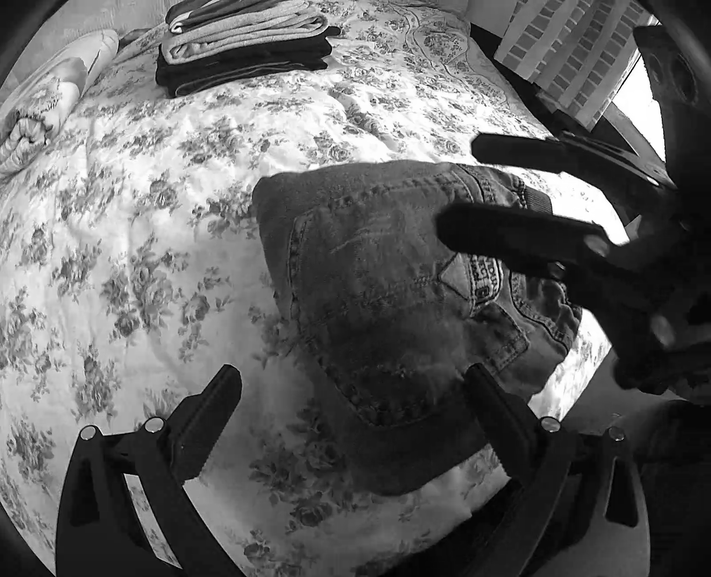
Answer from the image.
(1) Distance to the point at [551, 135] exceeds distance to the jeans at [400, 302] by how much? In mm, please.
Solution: ~349 mm
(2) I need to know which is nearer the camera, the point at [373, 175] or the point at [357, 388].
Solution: the point at [357, 388]
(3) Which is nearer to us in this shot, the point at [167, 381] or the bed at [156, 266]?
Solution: the point at [167, 381]
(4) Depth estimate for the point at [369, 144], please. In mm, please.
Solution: ~253 mm
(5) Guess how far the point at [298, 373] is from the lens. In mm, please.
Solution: ~148 mm
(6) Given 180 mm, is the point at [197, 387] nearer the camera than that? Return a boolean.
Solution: true
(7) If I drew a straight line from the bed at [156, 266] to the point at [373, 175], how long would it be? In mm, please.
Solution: ~156 mm
